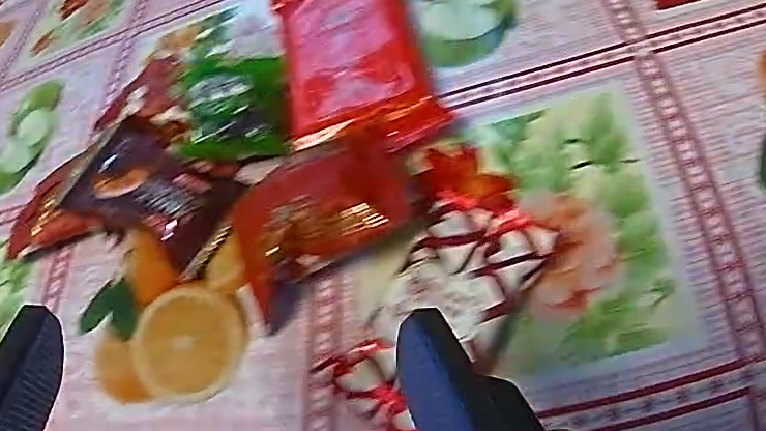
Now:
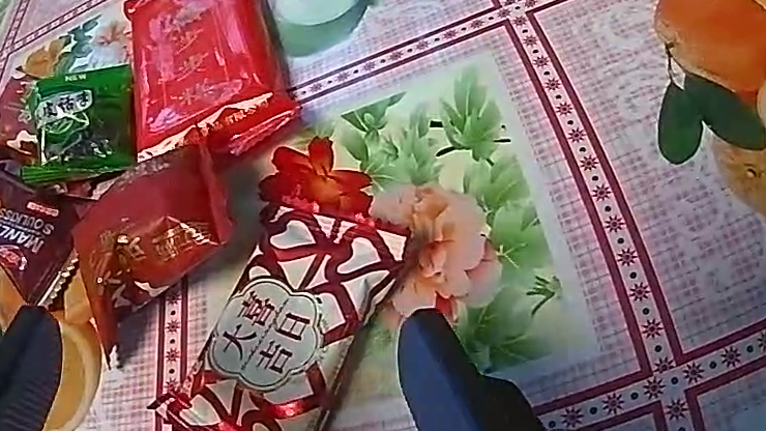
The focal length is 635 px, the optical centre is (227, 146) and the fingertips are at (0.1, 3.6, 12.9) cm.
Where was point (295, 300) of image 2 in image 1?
[456, 281]
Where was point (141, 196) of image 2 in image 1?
[314, 178]
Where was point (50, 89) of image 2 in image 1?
[204, 71]
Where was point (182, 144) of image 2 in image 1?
[342, 135]
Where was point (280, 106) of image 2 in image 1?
[431, 110]
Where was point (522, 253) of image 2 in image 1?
[646, 256]
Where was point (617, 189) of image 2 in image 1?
[724, 210]
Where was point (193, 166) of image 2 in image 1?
[362, 155]
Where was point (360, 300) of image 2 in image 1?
[514, 285]
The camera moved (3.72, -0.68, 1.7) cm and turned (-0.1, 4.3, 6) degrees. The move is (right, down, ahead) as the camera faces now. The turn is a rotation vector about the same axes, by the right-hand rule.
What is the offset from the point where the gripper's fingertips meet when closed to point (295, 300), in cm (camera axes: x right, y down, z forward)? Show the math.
In image 1: (456, 281)
Lens distortion: too large to triangulate
Depth ≈ 15.3 cm
Right of the camera = (x - centre x) · depth / focal length = (295 - 227) · 15.3 / 635 = 1.6 cm
Down from the camera = (y - centre y) · depth / focal length = (300 - 146) · 15.3 / 635 = 3.7 cm
From the fingertips = (right, down, depth) - fingertips = (1.6, 3.7, 15.3) - (0.1, 3.6, 12.9) = (1.5, 0.1, 2.4) cm
Between the fingers? no
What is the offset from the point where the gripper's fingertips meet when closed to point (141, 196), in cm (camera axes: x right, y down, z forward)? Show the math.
In image 1: (314, 178)
Lens distortion: small
Without the rotation = (314, 178) rotated by (0.1, -4.3, -6) degrees = (269, 170)
Shift in x = 269 - 141 = 128 px
Pixels from centre = 269 - 227 = 42 px
Depth = (focal length · move right - pixels from centre · move ahead) / shift = (635 · 3.72 - 42 · 1.7) / 128 = (2362.2 - 71.4) / 128 = 2290.8 / 128 = 17.9 cm
Right of the camera = (x - centre x) · depth / focal length = (141 - 227) · 17.9 / 635 = -2.4 cm
Down from the camera = (y - centre y) · depth / focal length = (196 - 146) · 17.9 / 635 = 1.4 cm
From the fingertips = (right, down, depth) - fingertips = (-2.4, 1.4, 17.9) - (0.1, 3.6, 12.9) = (-2.5, -2.2, 5.0) cm
Between the fingers? no
